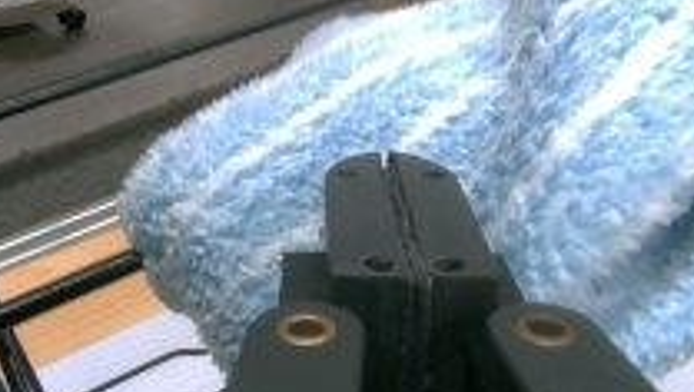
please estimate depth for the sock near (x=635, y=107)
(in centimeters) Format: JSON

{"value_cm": 11.9}

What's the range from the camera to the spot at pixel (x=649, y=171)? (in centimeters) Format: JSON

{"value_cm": 11.7}

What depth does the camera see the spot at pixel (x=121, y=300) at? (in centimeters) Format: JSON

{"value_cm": 44.7}

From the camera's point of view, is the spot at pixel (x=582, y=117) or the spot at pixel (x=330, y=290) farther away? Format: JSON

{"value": "spot at pixel (x=582, y=117)"}

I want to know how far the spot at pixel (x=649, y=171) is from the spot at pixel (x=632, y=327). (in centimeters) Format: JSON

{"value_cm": 2.7}

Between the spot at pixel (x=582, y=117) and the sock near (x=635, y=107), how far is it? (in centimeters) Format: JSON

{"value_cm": 0.8}

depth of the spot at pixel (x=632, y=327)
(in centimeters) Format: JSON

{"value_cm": 12.3}

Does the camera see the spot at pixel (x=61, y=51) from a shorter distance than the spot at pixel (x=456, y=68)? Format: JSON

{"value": false}

